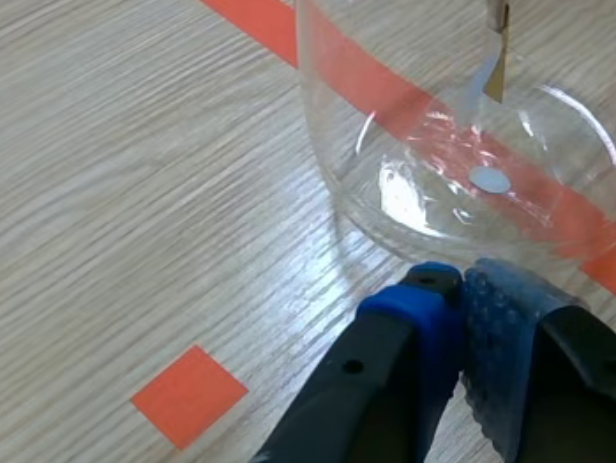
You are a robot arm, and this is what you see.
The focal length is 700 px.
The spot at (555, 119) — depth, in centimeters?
20.0 cm
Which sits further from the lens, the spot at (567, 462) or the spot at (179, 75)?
The spot at (179, 75)
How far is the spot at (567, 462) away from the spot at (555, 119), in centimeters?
13.5 cm
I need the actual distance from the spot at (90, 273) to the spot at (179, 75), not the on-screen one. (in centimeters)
8.0 cm
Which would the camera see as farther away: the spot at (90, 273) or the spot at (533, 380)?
The spot at (90, 273)
